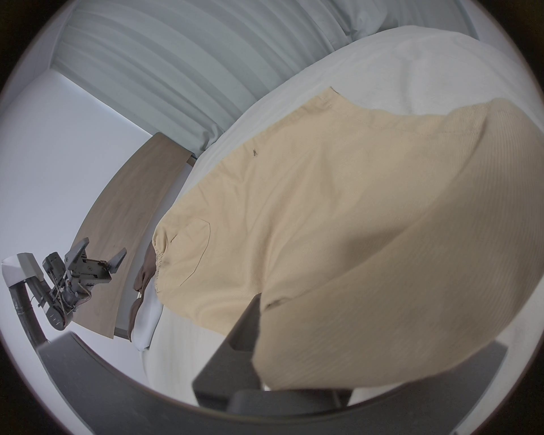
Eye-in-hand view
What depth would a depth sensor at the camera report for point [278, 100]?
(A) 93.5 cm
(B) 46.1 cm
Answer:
(B)
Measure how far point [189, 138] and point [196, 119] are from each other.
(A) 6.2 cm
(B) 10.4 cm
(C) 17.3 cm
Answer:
(C)
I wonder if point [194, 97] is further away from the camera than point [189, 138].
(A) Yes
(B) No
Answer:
(B)
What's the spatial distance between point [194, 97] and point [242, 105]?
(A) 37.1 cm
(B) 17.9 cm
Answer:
(A)
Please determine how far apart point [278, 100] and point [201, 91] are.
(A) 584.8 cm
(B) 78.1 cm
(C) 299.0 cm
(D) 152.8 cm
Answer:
(B)
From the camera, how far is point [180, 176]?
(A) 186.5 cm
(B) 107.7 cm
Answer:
(B)
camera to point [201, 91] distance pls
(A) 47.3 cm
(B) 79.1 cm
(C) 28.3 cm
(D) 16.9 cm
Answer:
(B)
